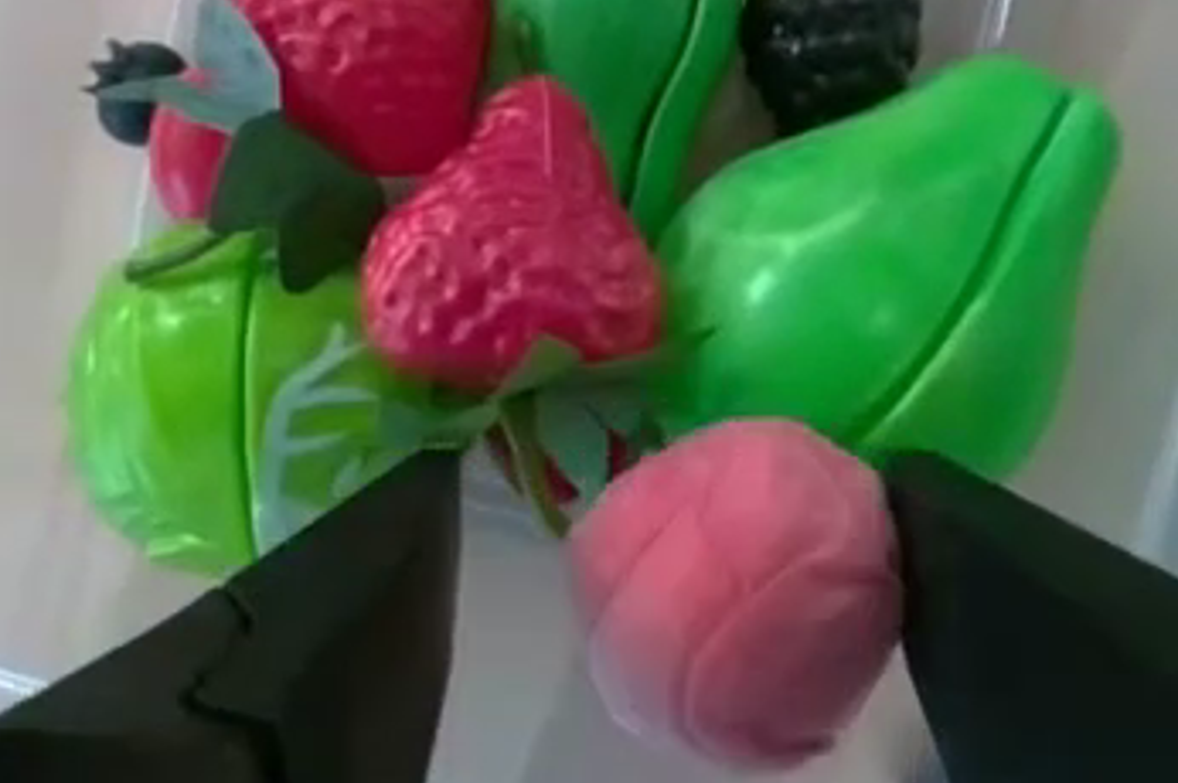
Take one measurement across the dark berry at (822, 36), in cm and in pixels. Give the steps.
Real span ≈ 2.3 cm
Endpoints: (746, 62), (920, 4)
Span in the image = sqrt((920 - 746)^2 + (62 - 4)^2) = 183 px
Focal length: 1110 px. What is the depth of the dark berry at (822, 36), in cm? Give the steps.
Distance = focal length * real span / span in the image = 1110 * 2.3 / 183 = 14.0 cm
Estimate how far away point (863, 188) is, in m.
0.12
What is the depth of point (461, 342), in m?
0.11
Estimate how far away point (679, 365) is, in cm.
12.0
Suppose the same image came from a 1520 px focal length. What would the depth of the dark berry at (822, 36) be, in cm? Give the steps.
Distance = focal length * real span / span in the image = 1520 * 2.3 / 183 = 19.1 cm
